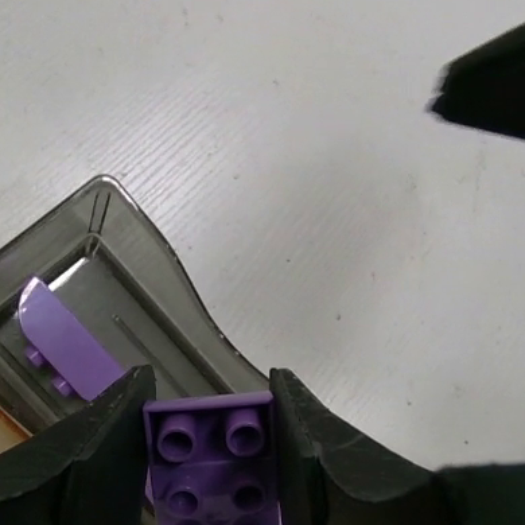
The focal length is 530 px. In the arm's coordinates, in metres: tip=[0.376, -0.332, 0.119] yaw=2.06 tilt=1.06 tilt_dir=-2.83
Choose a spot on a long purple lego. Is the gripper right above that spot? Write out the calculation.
Long purple lego: at (62, 343)
Spot straight below the gripper: (152, 385)
Gap right in the picture ≈ -0.040 m
Gap up in the picture ≈ 0.016 m
Picture right, in the arm's axes = (cos(yaw), sin(yaw)) = (cos(2.06), sin(2.06)) = (-0.470, 0.883)
Picture up, in the arm's axes = (-sin(yaw), cos(yaw)) = (-0.883, -0.470)
Move = gap right × picture right + gap up × picture up = -0.040 × (-0.470, 0.883) + 0.016 × (-0.883, -0.470) = (0.005, -0.043) m
New position = tip + move = (0.376, -0.332) + (0.005, -0.043) = (0.381, -0.375) m
Length of the move = √(0.005² + (-0.043)²) = 0.043 m
Lined up (within 0.02 m)? 0.043 ≥ 0.02, so no
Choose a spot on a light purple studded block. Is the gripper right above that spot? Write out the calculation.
Light purple studded block: at (213, 465)
Spot straight below the gripper: (152, 385)
Gap right in the picture ≈ -0.003 m
Gap up in the picture ≈ -0.021 m
Picture right, in the arm's axes = (cos(yaw), sin(yaw)) = (cos(2.06), sin(2.06)) = (-0.470, 0.883)
Picture up, in the arm's axes = (-sin(yaw), cos(yaw)) = (-0.883, -0.470)
Move = gap right × picture right + gap up × picture up = -0.003 × (-0.470, 0.883) + (-0.021) × (-0.883, -0.470) = (0.020, 0.007) m
New position = tip + move = (0.376, -0.332) + (0.020, 0.007) = (0.396, -0.325) m
Length of the move = √(0.020² + 0.007²) = 0.021 m
Lined up (within 0.02 m)? 0.021 ≥ 0.02, so no
